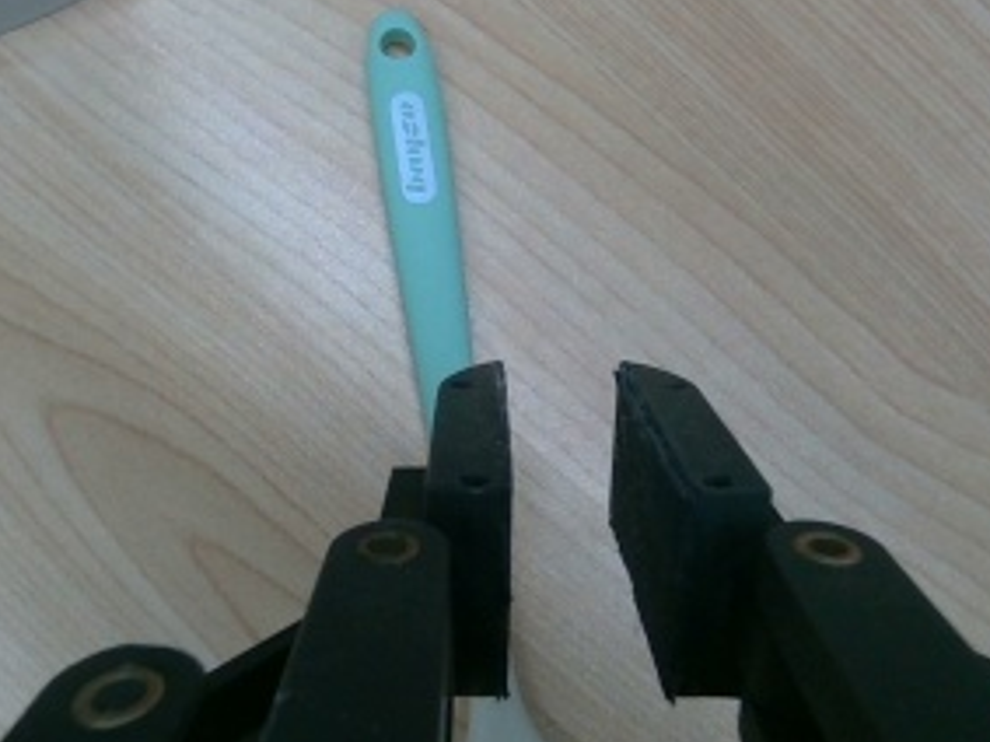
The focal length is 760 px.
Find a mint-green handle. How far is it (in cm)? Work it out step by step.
Location: (407, 106)
Opposite edges: (391, 224), (456, 214)
Size in pixels = sqrt((456 - 391)^2 + (224 - 214)^2) = 66 px
Physical size: about 1.4 cm
Distance = focal length * physical size / size in pixels = 760 * 1.4 / 66 = 16.1 cm
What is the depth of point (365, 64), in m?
0.162
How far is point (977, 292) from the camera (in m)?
0.170
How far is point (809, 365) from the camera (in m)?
0.164
